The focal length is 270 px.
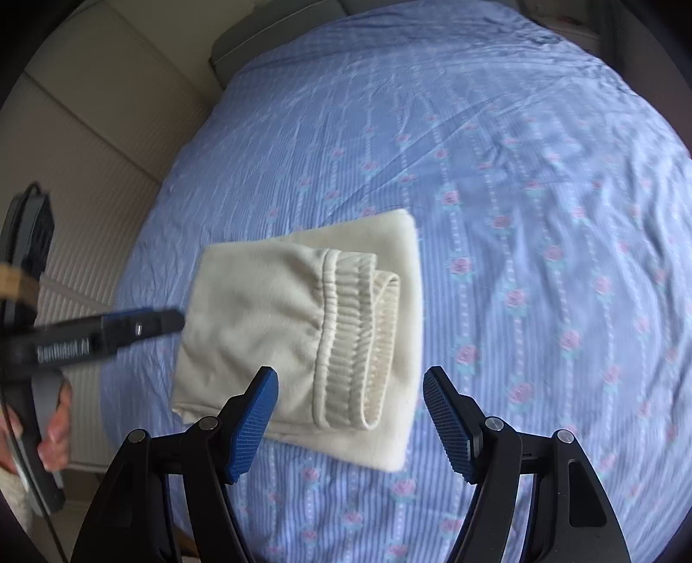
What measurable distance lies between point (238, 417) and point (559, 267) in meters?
0.285

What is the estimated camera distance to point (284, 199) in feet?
1.311

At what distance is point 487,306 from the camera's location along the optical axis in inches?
8.77

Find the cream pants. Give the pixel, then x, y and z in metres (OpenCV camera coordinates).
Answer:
(299, 329), at (-0.048, 0.032, 0.248)

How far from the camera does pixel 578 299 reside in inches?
7.29

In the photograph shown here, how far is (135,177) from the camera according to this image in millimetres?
1115

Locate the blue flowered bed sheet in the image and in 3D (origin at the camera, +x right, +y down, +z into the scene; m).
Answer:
(519,217), at (0.183, -0.085, 0.237)

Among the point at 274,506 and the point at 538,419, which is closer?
the point at 538,419

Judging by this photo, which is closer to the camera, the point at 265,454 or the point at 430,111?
the point at 265,454

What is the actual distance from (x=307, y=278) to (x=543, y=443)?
237mm

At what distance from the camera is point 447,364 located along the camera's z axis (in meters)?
0.223

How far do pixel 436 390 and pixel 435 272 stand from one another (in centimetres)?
17.2

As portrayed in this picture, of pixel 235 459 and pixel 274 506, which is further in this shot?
pixel 274 506

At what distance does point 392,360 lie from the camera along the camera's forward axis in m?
0.241

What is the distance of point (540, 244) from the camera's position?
219 mm

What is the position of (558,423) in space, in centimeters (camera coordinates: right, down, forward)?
(18.3, 11.2, 16.0)

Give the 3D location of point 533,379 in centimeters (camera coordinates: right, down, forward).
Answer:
(16.1, 7.3, 18.5)

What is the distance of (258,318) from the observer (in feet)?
0.893

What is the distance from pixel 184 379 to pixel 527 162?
1.746ft
